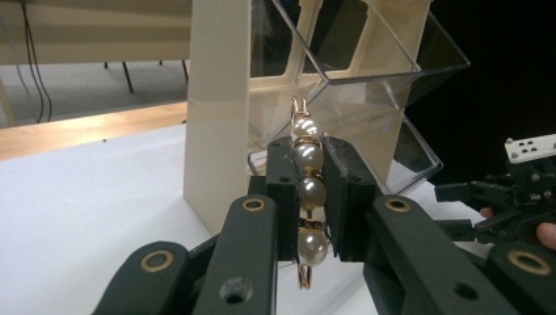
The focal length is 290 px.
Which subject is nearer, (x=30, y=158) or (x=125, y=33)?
(x=30, y=158)

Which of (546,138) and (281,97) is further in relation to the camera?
(546,138)

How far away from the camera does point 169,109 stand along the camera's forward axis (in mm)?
511

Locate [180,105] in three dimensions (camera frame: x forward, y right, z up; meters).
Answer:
(0.530, -0.183, 0.097)

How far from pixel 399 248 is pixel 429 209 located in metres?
0.42

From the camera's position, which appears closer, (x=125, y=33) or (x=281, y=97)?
(x=281, y=97)

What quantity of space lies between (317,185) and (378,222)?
0.03 metres

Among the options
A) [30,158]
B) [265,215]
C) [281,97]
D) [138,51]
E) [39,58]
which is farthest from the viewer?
[138,51]

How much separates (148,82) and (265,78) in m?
2.13

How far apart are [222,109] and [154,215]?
157 mm

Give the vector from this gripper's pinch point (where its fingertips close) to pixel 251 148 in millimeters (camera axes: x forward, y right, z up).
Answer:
(106, -31, 9)

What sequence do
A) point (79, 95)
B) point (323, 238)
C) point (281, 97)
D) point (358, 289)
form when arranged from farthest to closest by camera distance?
point (79, 95) > point (358, 289) > point (281, 97) > point (323, 238)

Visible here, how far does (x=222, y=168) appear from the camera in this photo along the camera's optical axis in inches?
9.65

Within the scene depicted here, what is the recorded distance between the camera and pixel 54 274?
23.4cm

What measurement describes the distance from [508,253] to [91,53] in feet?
5.37

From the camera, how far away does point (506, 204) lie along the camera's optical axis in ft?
1.05

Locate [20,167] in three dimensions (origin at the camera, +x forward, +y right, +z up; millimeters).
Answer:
(316, -288, -11)

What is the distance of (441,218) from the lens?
16.28 inches

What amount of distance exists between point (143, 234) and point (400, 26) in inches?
14.97

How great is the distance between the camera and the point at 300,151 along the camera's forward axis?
4.22 inches

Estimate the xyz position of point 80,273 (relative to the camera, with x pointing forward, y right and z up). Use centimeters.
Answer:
(23.9, -16.7, -9.8)

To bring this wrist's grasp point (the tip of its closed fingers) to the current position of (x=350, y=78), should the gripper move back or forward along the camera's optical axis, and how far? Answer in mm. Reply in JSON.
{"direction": "forward", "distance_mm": 52}

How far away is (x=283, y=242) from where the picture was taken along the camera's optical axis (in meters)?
0.08

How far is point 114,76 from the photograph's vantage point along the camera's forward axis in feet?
6.54

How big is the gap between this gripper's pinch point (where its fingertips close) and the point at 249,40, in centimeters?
11.0

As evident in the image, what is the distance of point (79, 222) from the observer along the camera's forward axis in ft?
0.91

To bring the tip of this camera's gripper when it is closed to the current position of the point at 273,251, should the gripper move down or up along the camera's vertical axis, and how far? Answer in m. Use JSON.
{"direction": "down", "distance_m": 0.018}
